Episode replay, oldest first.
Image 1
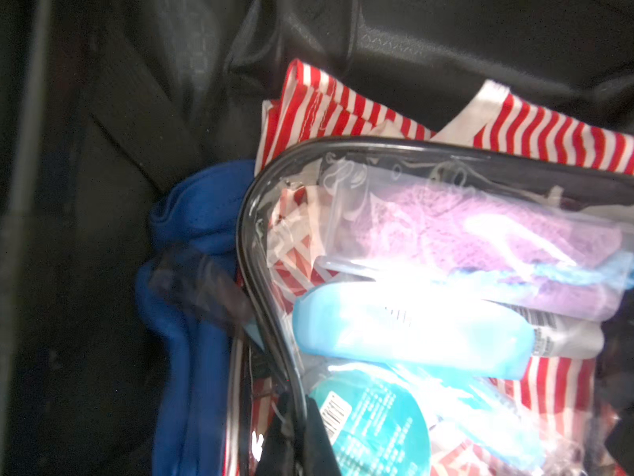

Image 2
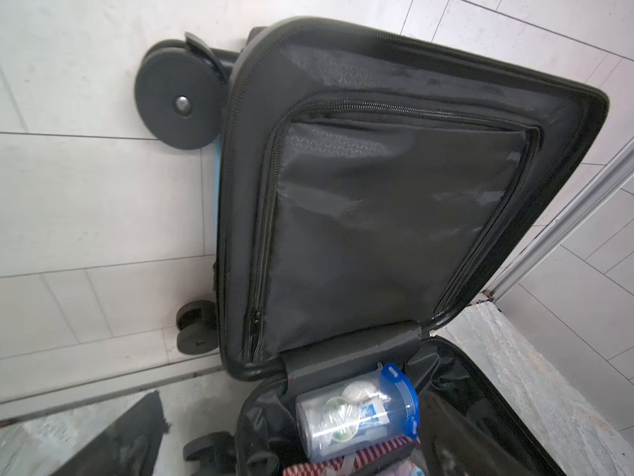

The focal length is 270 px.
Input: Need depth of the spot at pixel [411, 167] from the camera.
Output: ~0.233 metres
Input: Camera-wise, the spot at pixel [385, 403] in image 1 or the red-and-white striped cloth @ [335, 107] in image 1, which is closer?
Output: the spot at pixel [385, 403] in image 1
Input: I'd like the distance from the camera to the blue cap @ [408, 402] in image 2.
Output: ~0.357 metres
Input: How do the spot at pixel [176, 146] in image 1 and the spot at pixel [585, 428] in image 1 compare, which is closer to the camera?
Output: the spot at pixel [176, 146] in image 1
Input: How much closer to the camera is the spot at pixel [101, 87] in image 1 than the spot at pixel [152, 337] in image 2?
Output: 0.287 metres
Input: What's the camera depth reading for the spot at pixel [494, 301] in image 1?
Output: ~0.124 metres
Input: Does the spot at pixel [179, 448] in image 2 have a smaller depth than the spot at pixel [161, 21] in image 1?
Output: nope
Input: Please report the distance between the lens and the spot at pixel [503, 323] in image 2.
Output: ~0.637 metres
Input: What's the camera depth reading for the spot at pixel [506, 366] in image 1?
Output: ~0.125 metres
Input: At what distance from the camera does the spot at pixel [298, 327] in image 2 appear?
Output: ~0.301 metres
